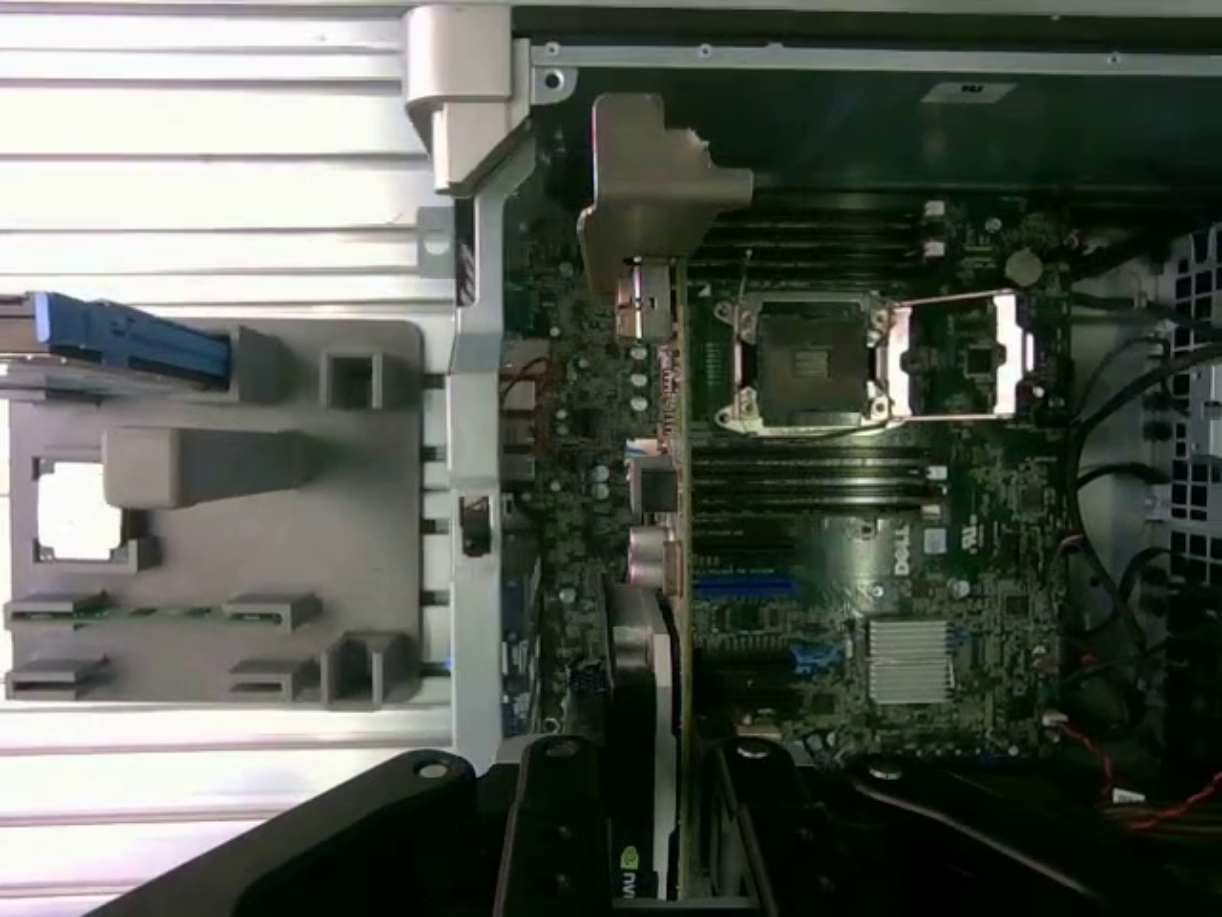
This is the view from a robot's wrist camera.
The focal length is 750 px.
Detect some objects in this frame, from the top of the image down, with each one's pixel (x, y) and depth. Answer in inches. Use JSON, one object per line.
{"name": "blue plastic part", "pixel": [119, 337], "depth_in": 11.0}
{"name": "gray plastic tray", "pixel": [268, 553], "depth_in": 16.0}
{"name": "green computer motherboard", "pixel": [867, 585], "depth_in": 15.8}
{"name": "blue plastic part", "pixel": [705, 587], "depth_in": 15.7}
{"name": "blue plastic part", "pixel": [808, 660], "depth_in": 15.5}
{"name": "silver heatsink", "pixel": [907, 661], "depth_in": 15.7}

